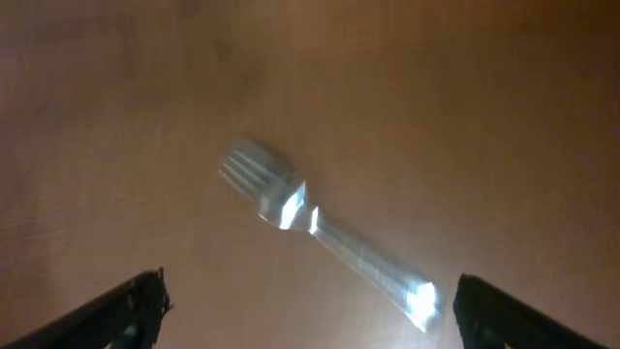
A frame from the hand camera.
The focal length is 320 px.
<question>Looking at the gripper, is the fork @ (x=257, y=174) off to its left or its right?</question>
<answer>left</answer>
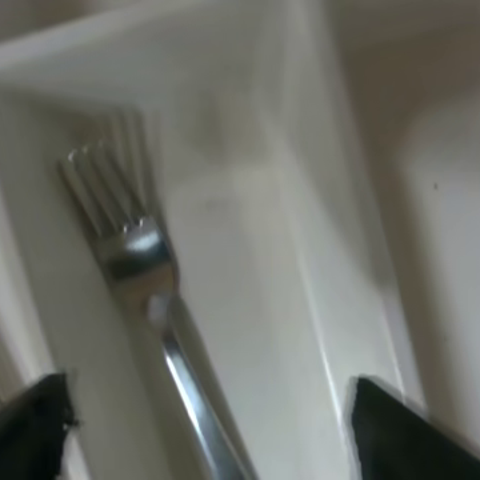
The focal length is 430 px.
<question>Looking at the gripper, is the fork off to its left or its right?</question>
<answer>left</answer>
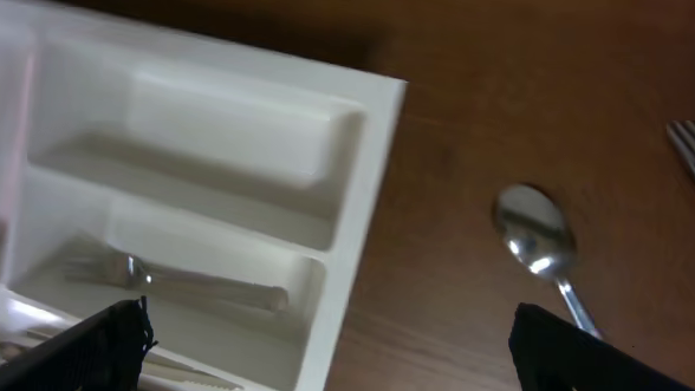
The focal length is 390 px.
<question>Looking at the gripper, is the spoon off to its left or its right?</question>
<answer>right</answer>
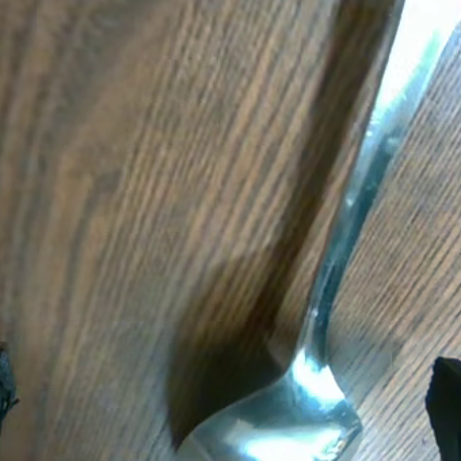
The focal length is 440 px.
<question>Looking at the gripper, is the spoon off to its left or its right?</question>
<answer>right</answer>
